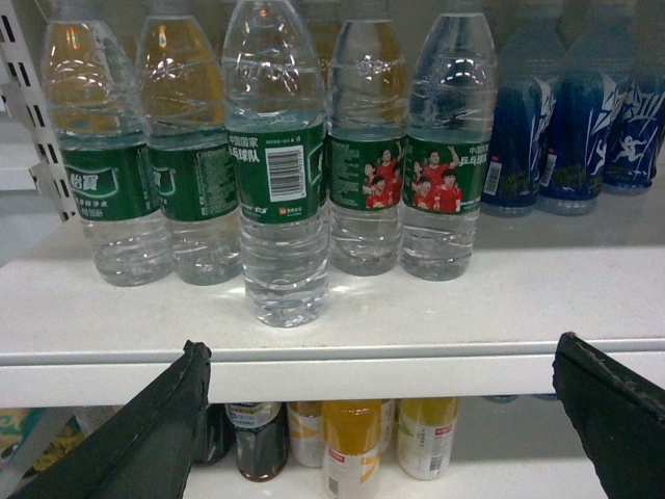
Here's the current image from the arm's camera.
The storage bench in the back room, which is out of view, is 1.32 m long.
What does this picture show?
It shows bottled drinks on white shelves, seen from a camera with dark gripper fingers at the lower left and right edges.
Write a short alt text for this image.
Clear water bottles with green labels stand on a white shelf beside blue bottles, with more drinks below.
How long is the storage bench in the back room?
The storage bench is 1.32 m long.
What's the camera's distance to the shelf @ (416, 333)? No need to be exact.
Roughly 29 cm.
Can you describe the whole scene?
Clear plastic bottles with green labels stand on a white shelf, with one placed in front of the others and a group of blue bottles to the right. On the level below are dark bottles and bottles of yellow-orange drink, partly hidden by the shelf edge. Two black gripper fingers reach in from the lower left and right.
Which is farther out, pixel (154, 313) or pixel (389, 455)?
Pixel (389, 455).
